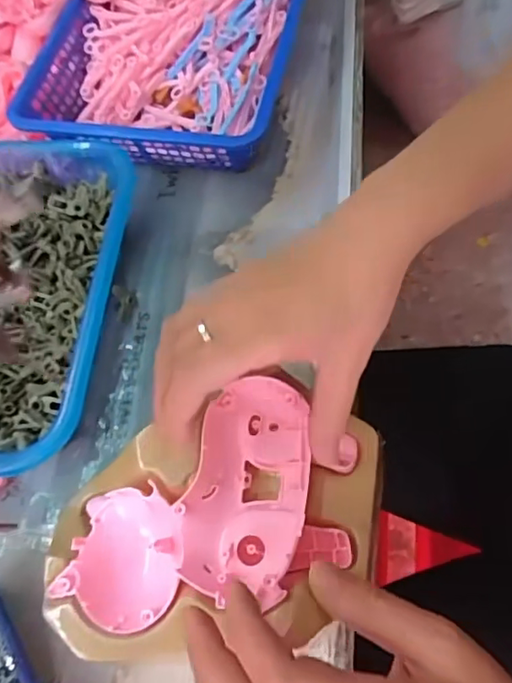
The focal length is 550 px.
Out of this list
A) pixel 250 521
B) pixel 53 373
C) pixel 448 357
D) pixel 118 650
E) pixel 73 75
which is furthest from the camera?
pixel 448 357

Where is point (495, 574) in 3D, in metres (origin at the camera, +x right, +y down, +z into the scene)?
(0.218, 0.214, 0.485)

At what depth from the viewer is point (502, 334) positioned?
111.8cm

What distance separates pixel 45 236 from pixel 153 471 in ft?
0.723

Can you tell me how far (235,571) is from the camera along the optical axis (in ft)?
0.982

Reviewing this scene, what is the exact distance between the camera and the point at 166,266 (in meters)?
0.432

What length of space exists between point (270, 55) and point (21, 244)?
0.267 metres

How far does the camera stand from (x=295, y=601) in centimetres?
27.1

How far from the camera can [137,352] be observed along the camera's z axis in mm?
406

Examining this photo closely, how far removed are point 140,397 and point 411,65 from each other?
1.120 metres

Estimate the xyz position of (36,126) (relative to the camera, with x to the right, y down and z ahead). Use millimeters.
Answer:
(-171, -166, 435)

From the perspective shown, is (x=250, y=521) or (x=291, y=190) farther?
(x=291, y=190)

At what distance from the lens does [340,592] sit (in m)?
0.227

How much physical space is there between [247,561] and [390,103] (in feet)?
4.130

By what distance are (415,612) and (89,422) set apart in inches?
10.09

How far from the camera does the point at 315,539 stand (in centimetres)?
31.2

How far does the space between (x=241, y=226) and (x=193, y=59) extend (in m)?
0.170

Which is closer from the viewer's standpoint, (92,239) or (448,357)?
(92,239)

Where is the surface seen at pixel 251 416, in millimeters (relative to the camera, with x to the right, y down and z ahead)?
(-3, 47, 329)

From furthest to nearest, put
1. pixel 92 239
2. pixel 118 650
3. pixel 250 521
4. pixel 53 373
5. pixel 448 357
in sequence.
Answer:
pixel 448 357 > pixel 92 239 > pixel 53 373 > pixel 250 521 > pixel 118 650

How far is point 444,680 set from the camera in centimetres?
20.5

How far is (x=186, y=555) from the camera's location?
0.302m

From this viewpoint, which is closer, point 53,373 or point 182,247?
point 53,373
